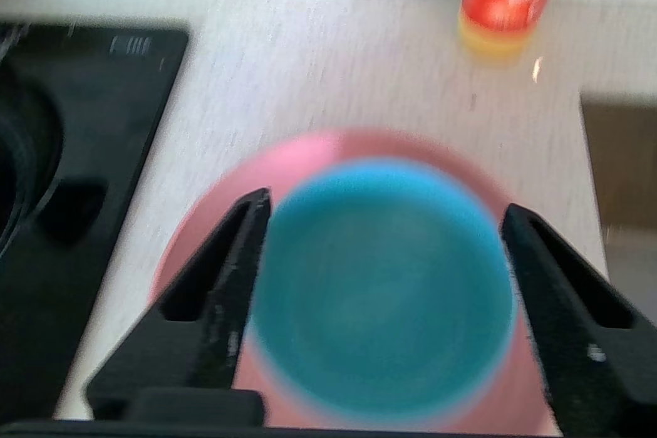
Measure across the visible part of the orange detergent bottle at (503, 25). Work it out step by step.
True size ≈ 5.0 cm
Edge pixels: (458, 25), (535, 25)
Apparent size = 535 − 458 = 77 px
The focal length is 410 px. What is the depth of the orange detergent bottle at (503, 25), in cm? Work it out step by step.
Distance = focal length × true size ÷ apparent size = 410 × 5.0 ÷ 77 = 26.6 cm
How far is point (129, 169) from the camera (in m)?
0.27
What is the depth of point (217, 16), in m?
0.33
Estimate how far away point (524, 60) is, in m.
0.30
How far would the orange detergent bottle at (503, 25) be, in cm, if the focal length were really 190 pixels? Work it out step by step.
Distance = focal length × true size ÷ apparent size = 190 × 5.0 ÷ 77 = 12.3 cm
